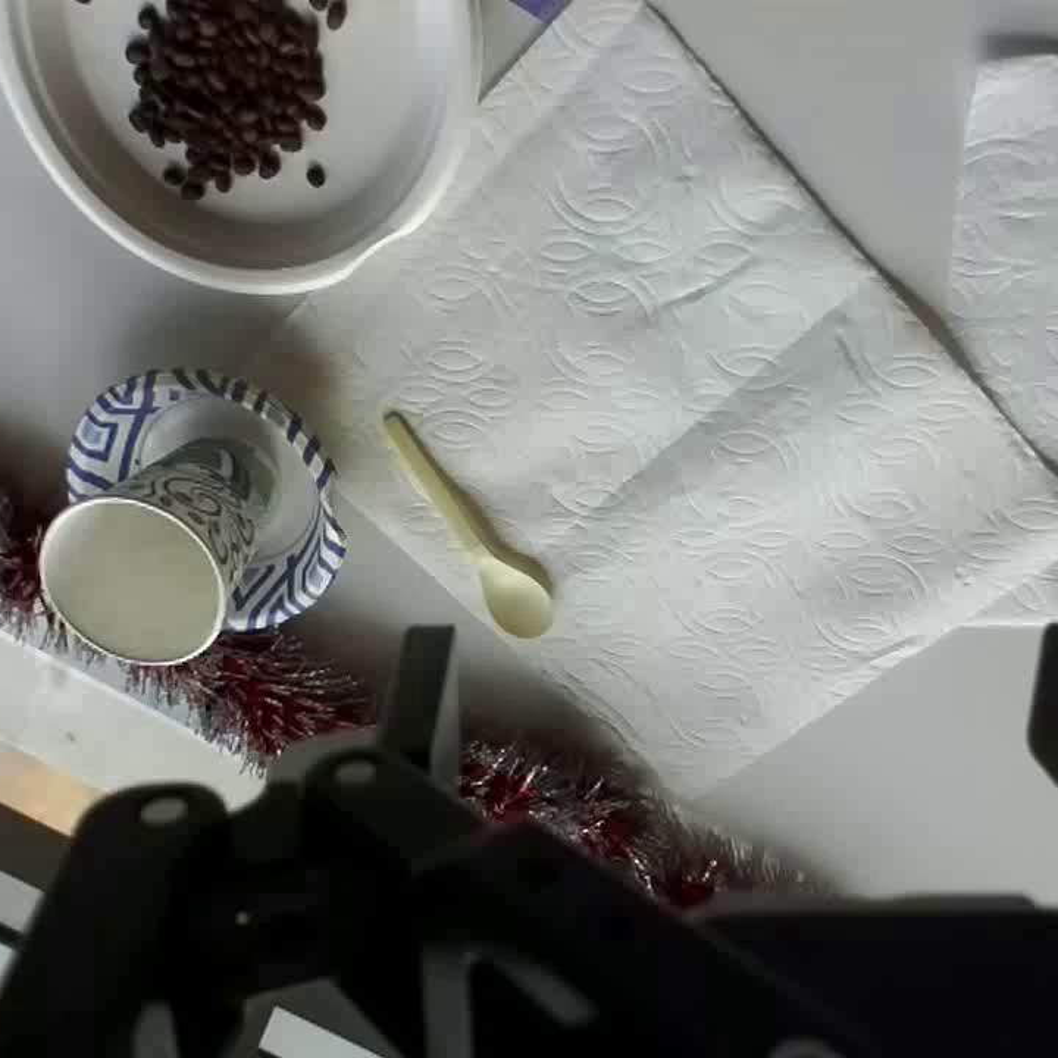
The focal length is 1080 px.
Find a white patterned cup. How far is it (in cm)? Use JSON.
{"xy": [146, 553], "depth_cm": 48.9}
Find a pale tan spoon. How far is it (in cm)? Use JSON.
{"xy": [512, 575], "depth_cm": 58.9}
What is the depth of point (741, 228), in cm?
49.7
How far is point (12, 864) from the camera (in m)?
0.759
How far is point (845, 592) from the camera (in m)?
0.572
